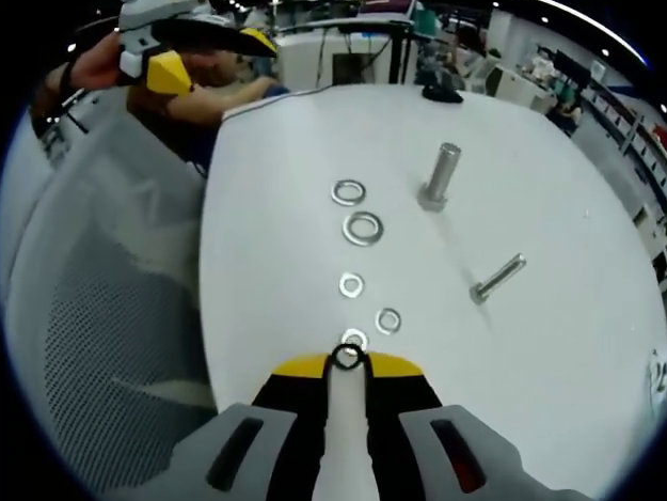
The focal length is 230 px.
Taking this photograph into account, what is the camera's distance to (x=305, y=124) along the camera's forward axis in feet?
1.013

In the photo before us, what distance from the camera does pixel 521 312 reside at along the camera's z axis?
0.480ft

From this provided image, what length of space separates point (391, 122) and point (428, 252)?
9.43 inches

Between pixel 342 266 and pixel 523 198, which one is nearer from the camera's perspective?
pixel 342 266

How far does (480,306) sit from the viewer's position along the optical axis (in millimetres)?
154

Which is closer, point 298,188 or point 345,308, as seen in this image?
point 345,308

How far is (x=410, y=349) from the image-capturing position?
142mm

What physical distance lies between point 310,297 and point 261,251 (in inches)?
2.38

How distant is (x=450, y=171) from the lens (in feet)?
0.561

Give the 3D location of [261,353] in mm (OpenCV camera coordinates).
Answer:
(-52, 73, 145)

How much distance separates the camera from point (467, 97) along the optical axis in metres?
0.432

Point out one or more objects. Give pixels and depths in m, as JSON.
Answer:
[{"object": "pinched small washer", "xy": [345, 358], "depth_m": 0.125}]

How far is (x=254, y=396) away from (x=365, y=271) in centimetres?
12.7

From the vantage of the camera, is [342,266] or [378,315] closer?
[378,315]

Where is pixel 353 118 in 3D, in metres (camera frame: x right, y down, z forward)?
(0.031, -0.211, 0.317)

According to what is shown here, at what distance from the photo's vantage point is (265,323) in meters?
0.157

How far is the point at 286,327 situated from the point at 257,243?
0.266 feet

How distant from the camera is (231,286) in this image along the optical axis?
173 mm
